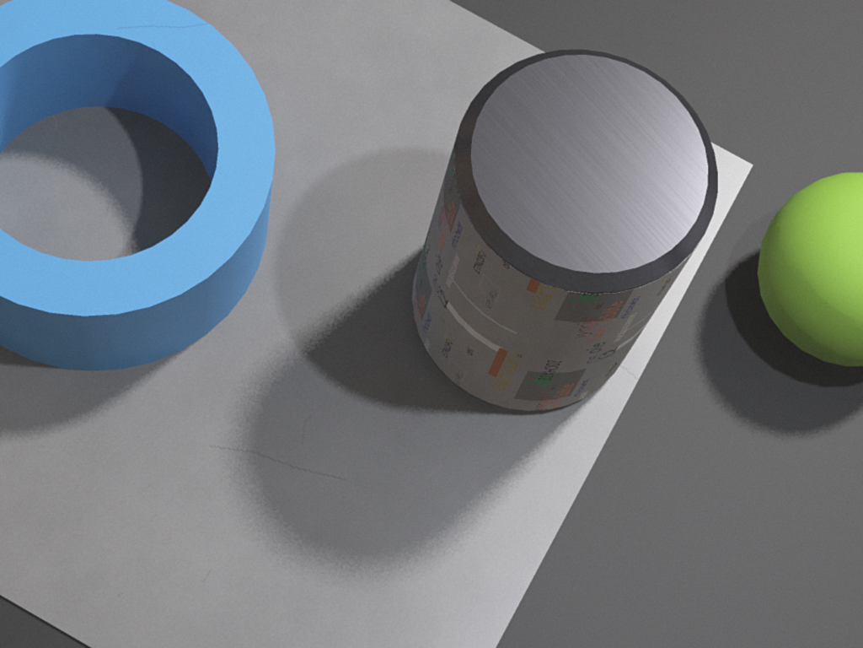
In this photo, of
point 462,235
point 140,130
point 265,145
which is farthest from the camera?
point 140,130

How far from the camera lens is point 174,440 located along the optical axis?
0.57 meters

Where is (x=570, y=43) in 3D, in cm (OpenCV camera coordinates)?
(4.9, -9.8, 64.5)

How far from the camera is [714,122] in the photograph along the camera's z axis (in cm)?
64.0

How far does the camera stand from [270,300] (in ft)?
1.95

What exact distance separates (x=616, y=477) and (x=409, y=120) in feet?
0.46

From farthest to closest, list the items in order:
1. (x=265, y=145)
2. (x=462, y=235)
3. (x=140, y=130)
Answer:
(x=140, y=130), (x=265, y=145), (x=462, y=235)

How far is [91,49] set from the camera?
57.7 centimetres

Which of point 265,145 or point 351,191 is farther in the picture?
point 351,191

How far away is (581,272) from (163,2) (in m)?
0.17

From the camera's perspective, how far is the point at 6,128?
594 mm

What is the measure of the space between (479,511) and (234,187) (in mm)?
127

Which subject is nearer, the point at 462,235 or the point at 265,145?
the point at 462,235

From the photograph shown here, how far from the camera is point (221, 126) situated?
0.56m

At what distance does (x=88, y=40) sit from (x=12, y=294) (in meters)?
0.09

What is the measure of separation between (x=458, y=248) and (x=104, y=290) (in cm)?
10.6

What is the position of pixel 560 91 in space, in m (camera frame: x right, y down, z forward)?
(0.036, -0.064, 0.510)

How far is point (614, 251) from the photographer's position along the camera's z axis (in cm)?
49.4

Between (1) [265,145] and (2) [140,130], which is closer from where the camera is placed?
(1) [265,145]

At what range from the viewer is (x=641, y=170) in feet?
1.65

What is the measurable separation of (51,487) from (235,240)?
9.6 cm

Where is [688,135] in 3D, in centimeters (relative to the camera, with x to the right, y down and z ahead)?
(7.1, -5.2, 51.0)

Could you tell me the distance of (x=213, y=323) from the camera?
58.6 centimetres
